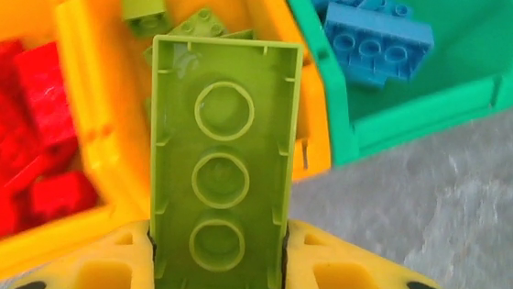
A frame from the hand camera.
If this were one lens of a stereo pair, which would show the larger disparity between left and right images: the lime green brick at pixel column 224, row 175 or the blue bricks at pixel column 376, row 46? the lime green brick
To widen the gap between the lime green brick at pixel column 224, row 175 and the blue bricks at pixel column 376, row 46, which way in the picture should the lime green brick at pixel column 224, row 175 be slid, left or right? left
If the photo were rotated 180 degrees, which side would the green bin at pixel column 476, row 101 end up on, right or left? left
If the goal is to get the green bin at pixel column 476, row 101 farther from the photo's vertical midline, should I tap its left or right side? left
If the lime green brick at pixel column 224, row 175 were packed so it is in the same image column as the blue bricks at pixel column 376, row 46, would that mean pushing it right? yes
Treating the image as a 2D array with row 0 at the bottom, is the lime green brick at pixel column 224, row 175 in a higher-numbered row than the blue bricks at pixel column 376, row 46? no
